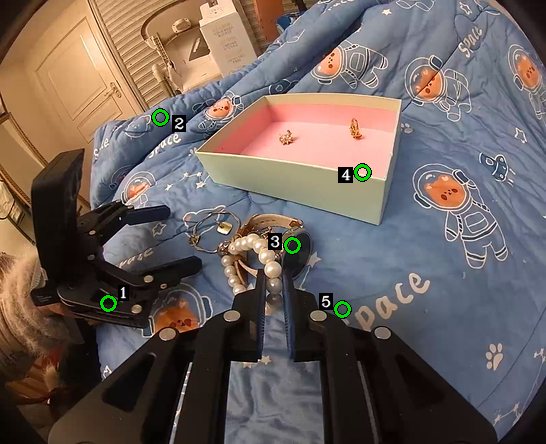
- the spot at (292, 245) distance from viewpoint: 13.6 cm
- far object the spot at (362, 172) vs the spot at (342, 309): The spot at (362, 172)
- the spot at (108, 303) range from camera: 10.3 cm
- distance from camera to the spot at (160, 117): 30.3 cm
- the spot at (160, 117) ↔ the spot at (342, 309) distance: 39.0 cm
